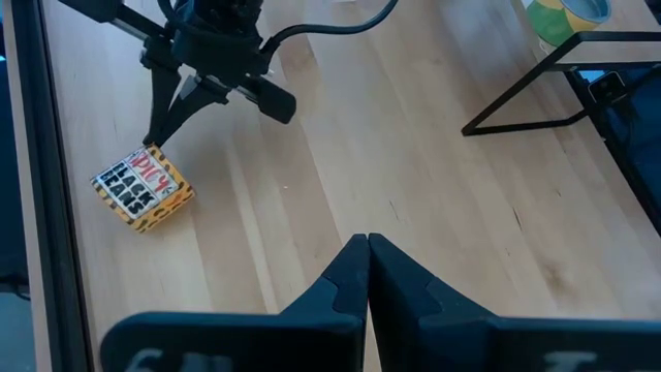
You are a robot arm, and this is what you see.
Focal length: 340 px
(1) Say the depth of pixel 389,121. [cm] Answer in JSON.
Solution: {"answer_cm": 43.7}
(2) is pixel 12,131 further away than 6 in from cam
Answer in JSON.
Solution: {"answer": true}
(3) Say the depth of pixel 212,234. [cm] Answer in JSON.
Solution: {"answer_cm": 33.6}
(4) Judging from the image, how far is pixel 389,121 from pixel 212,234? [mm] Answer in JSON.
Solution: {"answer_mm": 258}
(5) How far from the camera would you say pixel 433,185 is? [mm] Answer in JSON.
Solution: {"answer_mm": 420}
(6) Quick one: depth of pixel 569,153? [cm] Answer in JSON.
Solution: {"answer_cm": 49.9}
